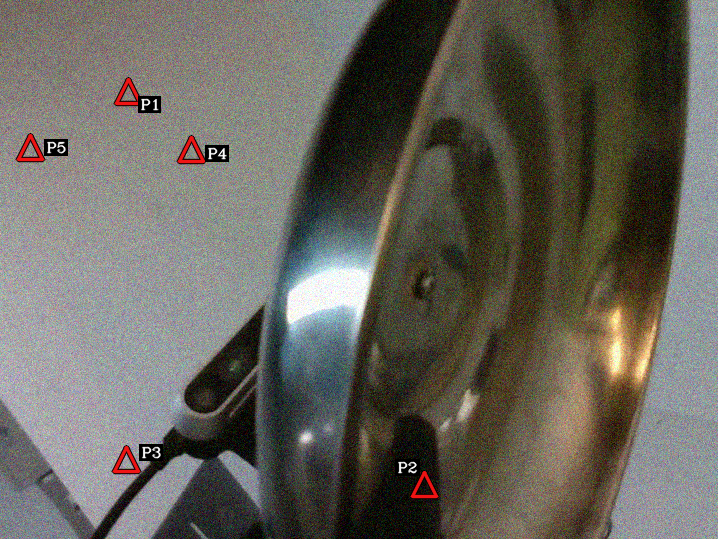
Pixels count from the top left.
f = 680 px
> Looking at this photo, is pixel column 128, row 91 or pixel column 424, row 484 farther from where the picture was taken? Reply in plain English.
Pixel column 128, row 91, I'd say.
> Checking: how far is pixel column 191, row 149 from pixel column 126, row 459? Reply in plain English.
Approximately 0.341 m.
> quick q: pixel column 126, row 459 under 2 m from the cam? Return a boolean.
True
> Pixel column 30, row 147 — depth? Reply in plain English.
I'd say 0.705 m.
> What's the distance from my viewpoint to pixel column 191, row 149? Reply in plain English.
Roughly 0.684 m from the viewpoint.
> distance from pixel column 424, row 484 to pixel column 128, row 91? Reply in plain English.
~0.670 m
